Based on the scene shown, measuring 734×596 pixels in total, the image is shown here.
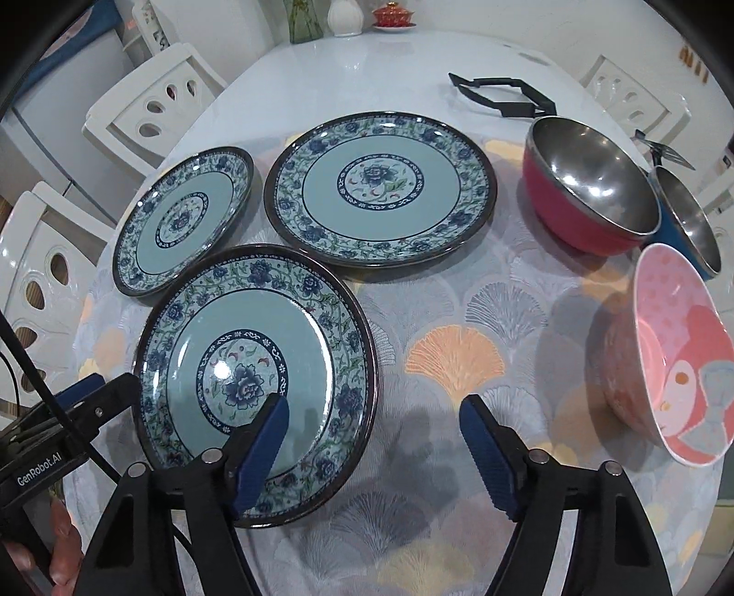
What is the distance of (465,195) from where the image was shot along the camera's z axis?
184mm

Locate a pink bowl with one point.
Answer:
[678, 348]

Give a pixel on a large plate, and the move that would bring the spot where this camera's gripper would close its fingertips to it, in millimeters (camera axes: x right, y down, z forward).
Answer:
(380, 188), offset (8, -141, 69)

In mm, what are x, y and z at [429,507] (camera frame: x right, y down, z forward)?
(33, 100, 129)

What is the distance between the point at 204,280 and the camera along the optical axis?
0.175 m

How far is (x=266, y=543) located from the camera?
0.127m

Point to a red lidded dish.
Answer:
[394,16]

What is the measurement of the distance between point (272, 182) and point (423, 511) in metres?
0.250

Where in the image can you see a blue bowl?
(688, 215)

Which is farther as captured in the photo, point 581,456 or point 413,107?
point 413,107

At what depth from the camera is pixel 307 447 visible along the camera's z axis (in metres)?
0.144

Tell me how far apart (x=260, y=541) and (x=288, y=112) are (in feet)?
1.433

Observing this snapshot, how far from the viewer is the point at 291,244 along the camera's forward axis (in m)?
0.174

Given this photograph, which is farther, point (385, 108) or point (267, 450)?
point (385, 108)

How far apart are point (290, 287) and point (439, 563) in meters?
0.193

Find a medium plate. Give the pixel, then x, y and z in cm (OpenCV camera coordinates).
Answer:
[257, 366], at (-6.8, 2.6, 16.2)

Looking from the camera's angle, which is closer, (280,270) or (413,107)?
(280,270)

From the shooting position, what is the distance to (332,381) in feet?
0.504

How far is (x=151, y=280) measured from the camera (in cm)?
18.8

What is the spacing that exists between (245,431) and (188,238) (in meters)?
0.201

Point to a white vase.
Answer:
(344, 18)

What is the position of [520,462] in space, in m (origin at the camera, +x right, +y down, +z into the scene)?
(0.044, 0.040, 0.066)

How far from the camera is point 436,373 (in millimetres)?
154
